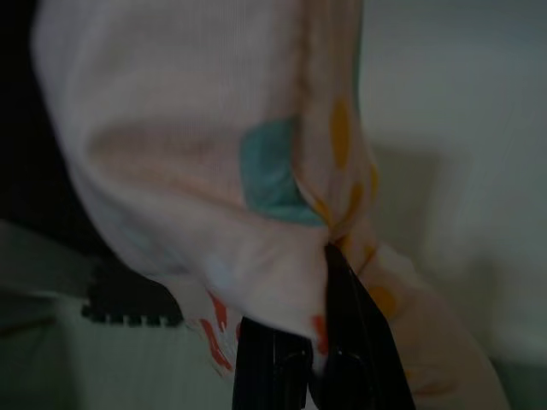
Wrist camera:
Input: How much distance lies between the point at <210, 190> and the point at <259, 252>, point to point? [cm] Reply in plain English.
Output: The estimated distance from the point at <259, 252> to the point at <210, 190> is 1.7cm.
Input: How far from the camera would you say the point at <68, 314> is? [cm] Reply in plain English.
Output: The point at <68, 314> is at a depth of 85.6cm.
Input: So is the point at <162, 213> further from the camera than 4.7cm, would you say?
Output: yes
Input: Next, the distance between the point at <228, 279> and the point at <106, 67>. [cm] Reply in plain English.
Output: The Euclidean distance from the point at <228, 279> to the point at <106, 67> measures 5.8cm.
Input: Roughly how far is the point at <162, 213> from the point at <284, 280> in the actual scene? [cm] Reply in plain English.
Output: The estimated distance from the point at <284, 280> to the point at <162, 213> is 2.9cm.
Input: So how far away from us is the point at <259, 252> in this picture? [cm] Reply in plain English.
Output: The scene depth at the point at <259, 252> is 6.7cm.
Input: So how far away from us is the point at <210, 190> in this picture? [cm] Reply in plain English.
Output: The photo places the point at <210, 190> at a depth of 7.3cm.
